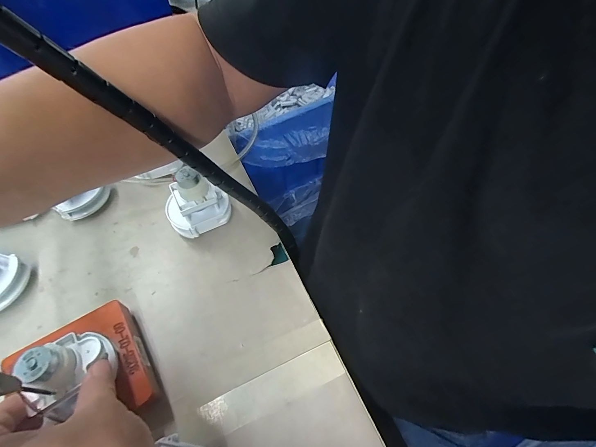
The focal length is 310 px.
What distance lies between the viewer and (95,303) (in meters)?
0.32

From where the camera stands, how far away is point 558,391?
0.19 m

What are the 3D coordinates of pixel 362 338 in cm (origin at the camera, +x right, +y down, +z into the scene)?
(5.8, 10.5, 28.1)

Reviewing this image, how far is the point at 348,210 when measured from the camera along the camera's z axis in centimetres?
26.4

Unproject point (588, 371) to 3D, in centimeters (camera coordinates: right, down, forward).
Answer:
(16.0, 8.2, 17.0)

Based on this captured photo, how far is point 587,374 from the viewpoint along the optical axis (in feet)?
0.56

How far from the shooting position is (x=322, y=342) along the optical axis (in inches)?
11.74

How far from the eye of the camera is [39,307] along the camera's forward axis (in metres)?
0.32

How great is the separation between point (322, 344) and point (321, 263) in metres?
0.08

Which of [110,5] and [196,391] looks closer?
[196,391]

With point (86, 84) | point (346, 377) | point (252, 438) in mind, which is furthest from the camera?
point (346, 377)

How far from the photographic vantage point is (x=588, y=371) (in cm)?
17.0

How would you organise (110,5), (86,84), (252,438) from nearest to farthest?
(86,84), (252,438), (110,5)

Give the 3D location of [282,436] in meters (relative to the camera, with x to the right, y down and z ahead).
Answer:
(-0.013, 0.178, 0.257)

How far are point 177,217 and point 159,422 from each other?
193mm

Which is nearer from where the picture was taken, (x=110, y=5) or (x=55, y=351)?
(x=55, y=351)

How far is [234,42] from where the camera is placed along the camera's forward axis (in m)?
0.24

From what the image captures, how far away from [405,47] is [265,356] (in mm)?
269

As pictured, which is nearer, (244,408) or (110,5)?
(244,408)

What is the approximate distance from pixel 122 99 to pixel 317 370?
0.26 metres

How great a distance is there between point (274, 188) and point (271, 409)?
28.86 inches

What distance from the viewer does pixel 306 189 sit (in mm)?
995

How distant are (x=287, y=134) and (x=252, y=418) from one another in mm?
648
